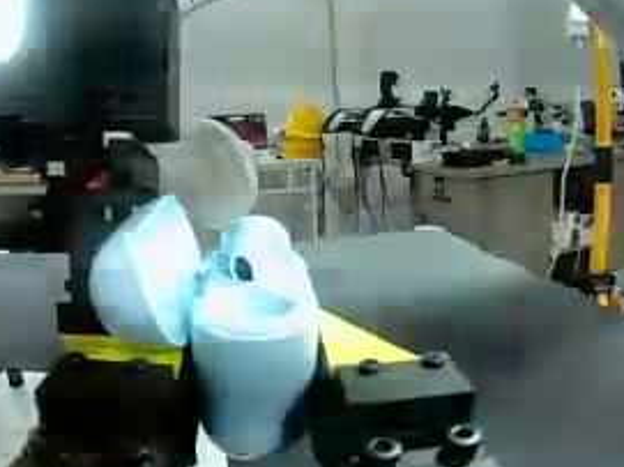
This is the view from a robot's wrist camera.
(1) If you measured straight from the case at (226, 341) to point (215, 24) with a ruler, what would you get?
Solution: Roughly 281 cm
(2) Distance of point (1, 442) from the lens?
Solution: Roughly 21 cm
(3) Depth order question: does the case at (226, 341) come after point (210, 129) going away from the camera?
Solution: Nope
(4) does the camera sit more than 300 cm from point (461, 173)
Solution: Nope
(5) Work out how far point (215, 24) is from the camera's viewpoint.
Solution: Roughly 256 cm
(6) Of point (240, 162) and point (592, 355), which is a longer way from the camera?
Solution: Point (240, 162)
